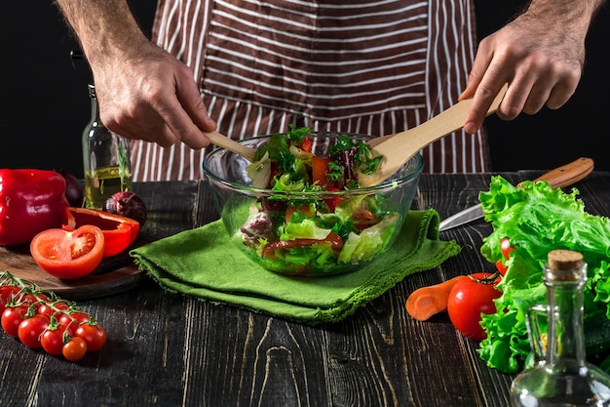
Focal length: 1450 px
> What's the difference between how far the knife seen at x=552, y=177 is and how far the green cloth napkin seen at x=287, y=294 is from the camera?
0.29 m
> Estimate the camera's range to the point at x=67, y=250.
1.55 m
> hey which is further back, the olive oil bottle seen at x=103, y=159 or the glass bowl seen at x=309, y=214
the olive oil bottle
